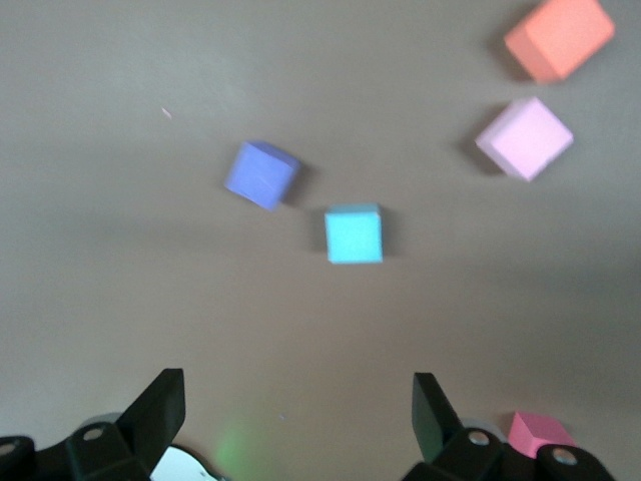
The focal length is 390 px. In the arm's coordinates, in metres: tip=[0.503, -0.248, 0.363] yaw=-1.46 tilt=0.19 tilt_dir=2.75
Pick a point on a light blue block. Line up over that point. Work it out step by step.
Light blue block: pixel (353, 224)
Going straight down, the gripper lands at: (338, 231)
Gap right in the image ≈ 0.017 m
Gap up in the image ≈ 0.008 m
Image right, in the arm's axes = (cos(yaw), sin(yaw)) = (cos(-1.46), sin(-1.46)) = (0.111, -0.994)
Image up, in the arm's axes = (-sin(yaw), cos(yaw)) = (0.994, 0.111)
Move = gap right · image right + gap up · image up = 0.017 · (0.111, -0.994) + 0.008 · (0.994, 0.111) = (0.010, -0.016) m
New position = tip + move = (0.503, -0.248) + (0.010, -0.016) = (0.513, -0.264) m
Distance to move = √(0.010² + (-0.016)²) = 0.019 m
Lined up before moving (within 0.02 m)? 0.019 < 0.02, so yes
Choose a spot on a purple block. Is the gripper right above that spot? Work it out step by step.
Purple block: pixel (263, 170)
Going straight down, the gripper lands at: (338, 231)
Gap right in the image ≈ -0.085 m
Gap up in the image ≈ 0.073 m
Image right, in the arm's axes = (cos(yaw), sin(yaw)) = (cos(-1.46), sin(-1.46)) = (0.111, -0.994)
Image up, in the arm's axes = (-sin(yaw), cos(yaw)) = (0.994, 0.111)
Move = gap right · image right + gap up · image up = -0.085 · (0.111, -0.994) + 0.073 · (0.994, 0.111) = (0.063, 0.093) m
New position = tip + move = (0.503, -0.248) + (0.063, 0.093) = (0.566, -0.155) m
Distance to move = √(0.063² + 0.093²) = 0.112 m
Lined up (within 0.02 m)? 0.112 ≥ 0.02, so no
